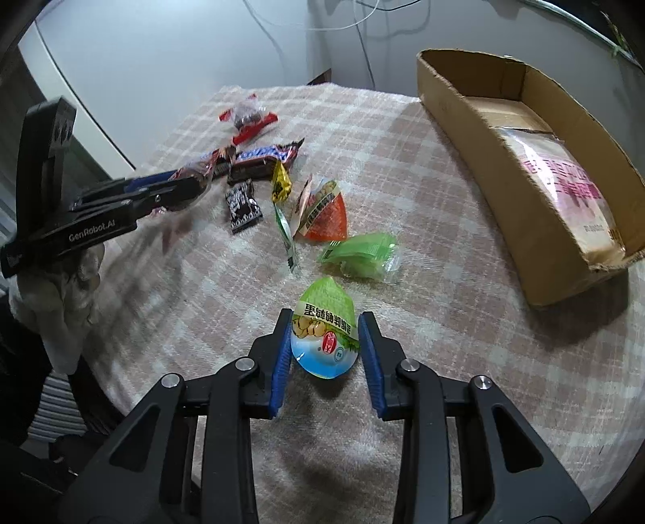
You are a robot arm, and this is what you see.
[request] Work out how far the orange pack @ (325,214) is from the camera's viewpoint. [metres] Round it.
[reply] Maybe 0.15 metres.
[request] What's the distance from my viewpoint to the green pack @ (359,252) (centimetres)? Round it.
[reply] Around 13 centimetres.
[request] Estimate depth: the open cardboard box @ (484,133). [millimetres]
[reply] Maybe 116 millimetres.
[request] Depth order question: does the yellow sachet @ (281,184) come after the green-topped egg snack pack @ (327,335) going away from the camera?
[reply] yep
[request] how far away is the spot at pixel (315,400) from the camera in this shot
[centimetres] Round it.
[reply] That's 12 centimetres.
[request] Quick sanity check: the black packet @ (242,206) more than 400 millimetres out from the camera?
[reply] nope
